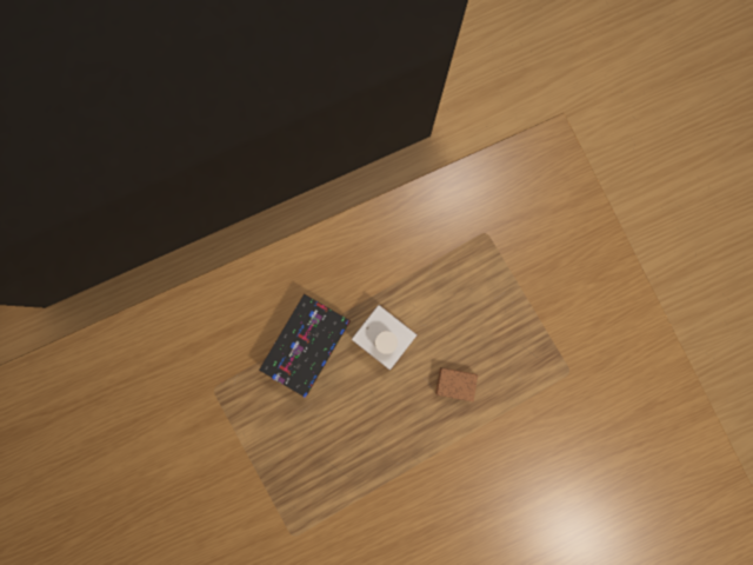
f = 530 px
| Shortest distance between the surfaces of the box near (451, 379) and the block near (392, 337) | 5.9 cm |
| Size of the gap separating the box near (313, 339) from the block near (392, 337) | 1.6 cm |
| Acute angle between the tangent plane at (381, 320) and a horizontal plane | 0 degrees |
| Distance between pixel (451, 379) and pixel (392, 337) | 11.2 cm |
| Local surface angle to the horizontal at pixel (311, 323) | 0 degrees |
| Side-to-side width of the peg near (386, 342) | 3.1 cm |
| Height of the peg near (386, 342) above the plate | 2.4 cm |
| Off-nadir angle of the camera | 5 degrees |
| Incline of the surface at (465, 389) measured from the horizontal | 0 degrees |
